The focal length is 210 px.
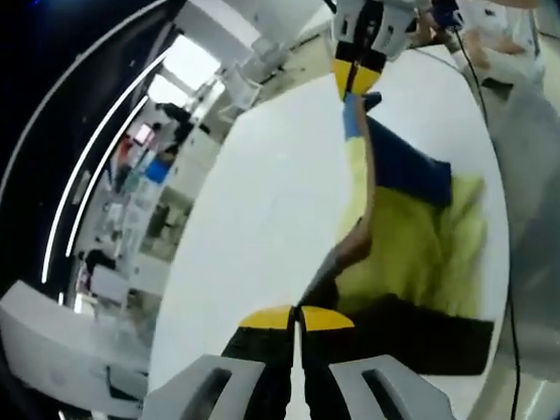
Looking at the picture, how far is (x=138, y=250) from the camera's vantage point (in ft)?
6.150

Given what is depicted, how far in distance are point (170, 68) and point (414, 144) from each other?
23.568 feet

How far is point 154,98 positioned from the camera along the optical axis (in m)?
5.315

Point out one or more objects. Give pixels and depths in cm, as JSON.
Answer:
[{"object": "smooth white table", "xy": [265, 211], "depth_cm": 62.6}, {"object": "garment", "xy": [416, 251], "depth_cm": 26.8}]

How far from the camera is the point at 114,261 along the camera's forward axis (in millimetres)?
3218

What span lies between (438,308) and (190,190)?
2.427 m

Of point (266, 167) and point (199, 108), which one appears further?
point (199, 108)

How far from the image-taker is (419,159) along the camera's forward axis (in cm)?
24.4

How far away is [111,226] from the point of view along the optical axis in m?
4.290

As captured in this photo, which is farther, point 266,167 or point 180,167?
point 180,167

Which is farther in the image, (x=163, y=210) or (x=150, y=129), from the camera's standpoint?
(x=150, y=129)

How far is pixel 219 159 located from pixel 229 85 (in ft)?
5.283

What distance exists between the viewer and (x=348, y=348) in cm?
6.3

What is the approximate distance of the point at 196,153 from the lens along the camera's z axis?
91.14 inches

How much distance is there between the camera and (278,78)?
3.472 metres

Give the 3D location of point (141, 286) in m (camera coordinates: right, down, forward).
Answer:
(-1.477, 0.786, 1.803)

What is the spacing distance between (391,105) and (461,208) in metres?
0.356

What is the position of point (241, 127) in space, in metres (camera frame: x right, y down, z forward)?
(-0.223, -0.465, 1.131)
